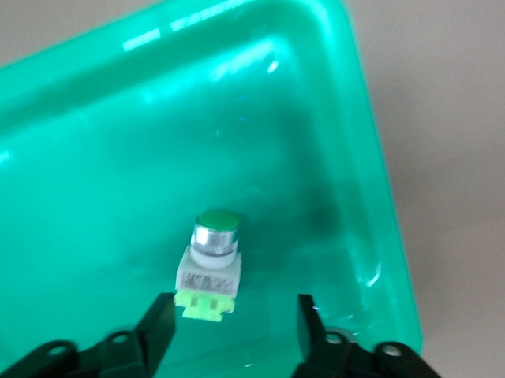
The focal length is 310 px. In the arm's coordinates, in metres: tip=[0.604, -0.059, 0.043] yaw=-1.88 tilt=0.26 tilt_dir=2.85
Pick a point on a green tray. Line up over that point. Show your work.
Green tray: at (186, 108)
Going straight down, the gripper lands at: (237, 290)
Error right in the image ~ -0.026 m
Error up in the image ~ 0.101 m
Image right, in the arm's axes = (cos(yaw), sin(yaw)) = (cos(-1.88), sin(-1.88)) = (-0.304, -0.953)
Image up, in the arm's axes = (-sin(yaw), cos(yaw)) = (0.953, -0.304)
Move = error right * image right + error up * image up = -0.026 * (-0.304, -0.953) + 0.101 * (0.953, -0.304) = (0.104, -0.006) m
Goal = tip + move = (0.604, -0.059) + (0.104, -0.006) = (0.708, -0.065) m
Length of the move = sqrt(0.104**2 + (-0.006)**2) = 0.104 m
Lined up already (within 0.02 m)? 0.104 >= 0.02, so no
